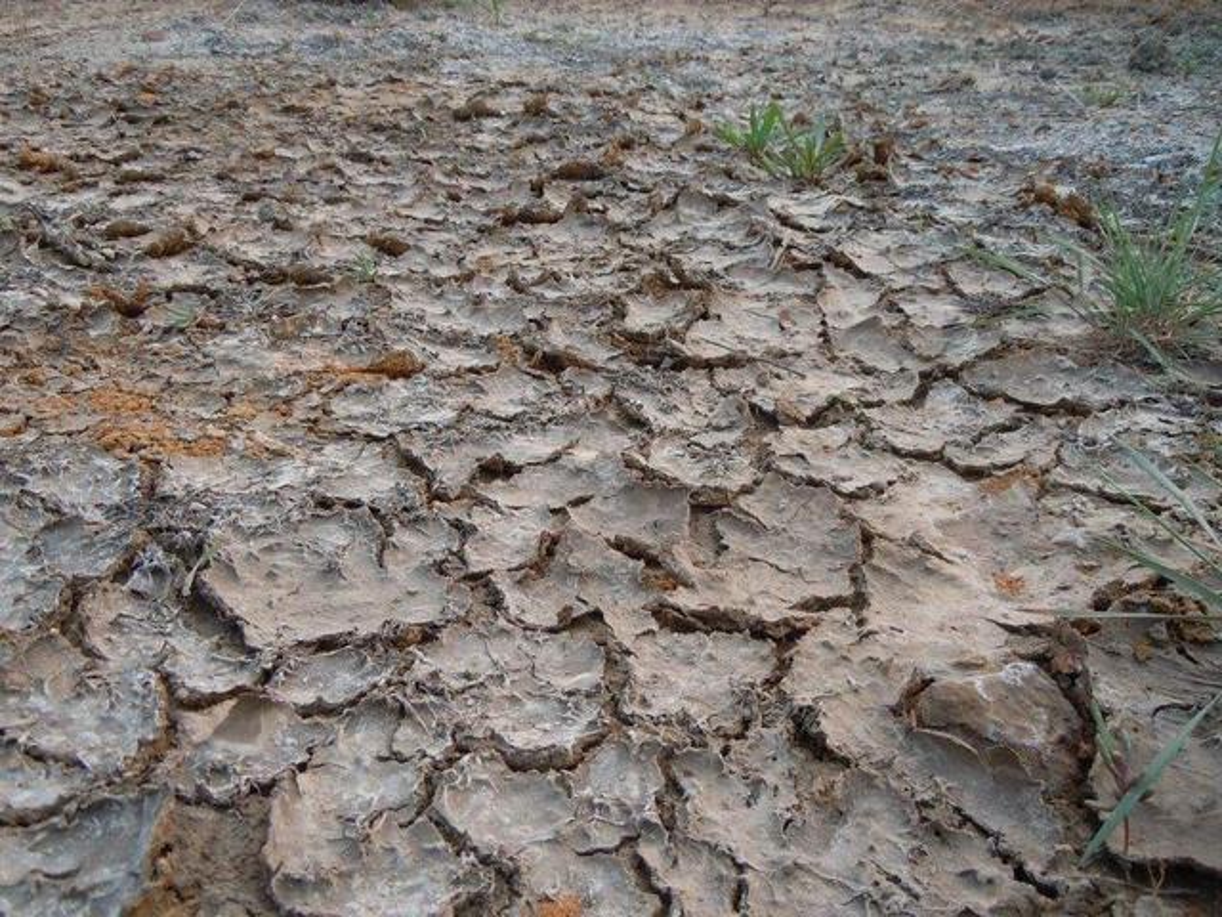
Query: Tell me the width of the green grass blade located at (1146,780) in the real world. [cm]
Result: 0.6 cm.
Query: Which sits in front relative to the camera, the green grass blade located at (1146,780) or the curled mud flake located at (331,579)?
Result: The green grass blade.
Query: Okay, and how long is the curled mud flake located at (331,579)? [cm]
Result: 13.2 cm.
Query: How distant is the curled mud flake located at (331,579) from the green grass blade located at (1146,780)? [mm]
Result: 398 mm.
